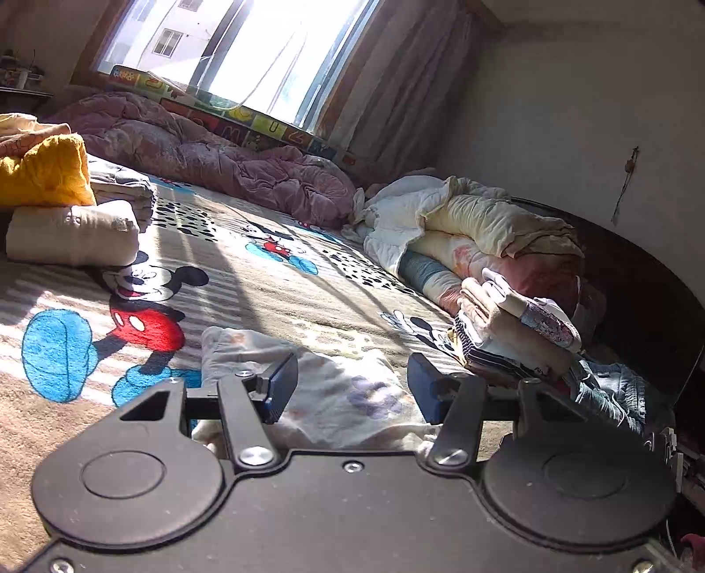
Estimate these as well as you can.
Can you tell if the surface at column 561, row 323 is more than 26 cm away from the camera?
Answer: yep
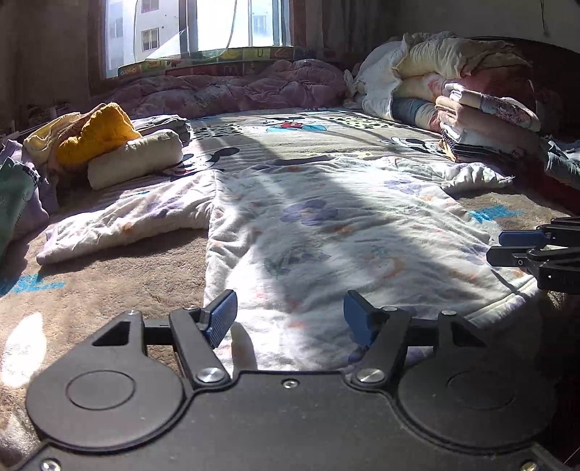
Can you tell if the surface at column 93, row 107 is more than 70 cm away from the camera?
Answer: yep
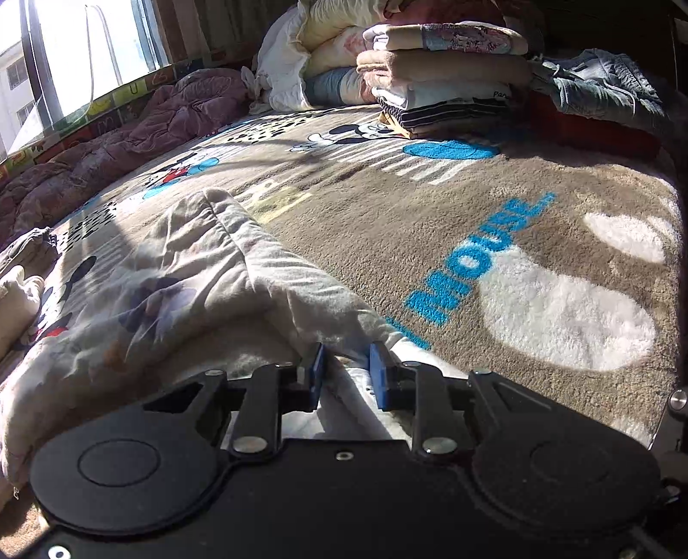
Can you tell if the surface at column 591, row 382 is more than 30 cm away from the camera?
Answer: nope
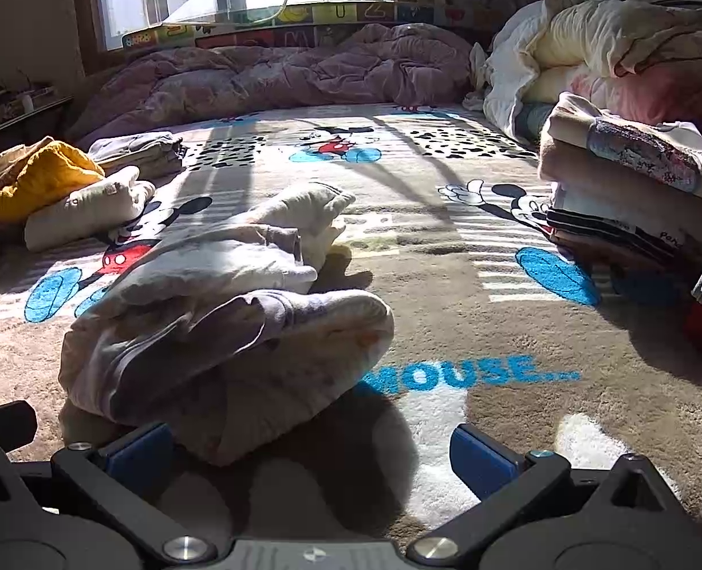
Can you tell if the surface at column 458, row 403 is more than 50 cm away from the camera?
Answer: nope
